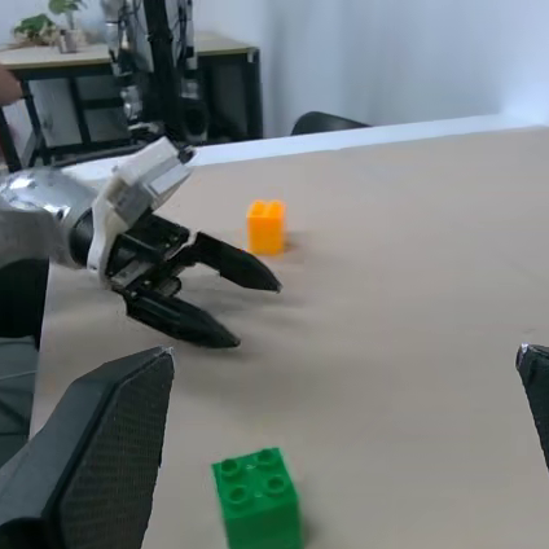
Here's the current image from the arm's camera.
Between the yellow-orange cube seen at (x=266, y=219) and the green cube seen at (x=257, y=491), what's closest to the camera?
green cube

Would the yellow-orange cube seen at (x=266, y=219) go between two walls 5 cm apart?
yes

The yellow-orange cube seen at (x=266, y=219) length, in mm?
47

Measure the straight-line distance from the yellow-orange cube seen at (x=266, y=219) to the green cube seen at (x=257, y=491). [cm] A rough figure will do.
29

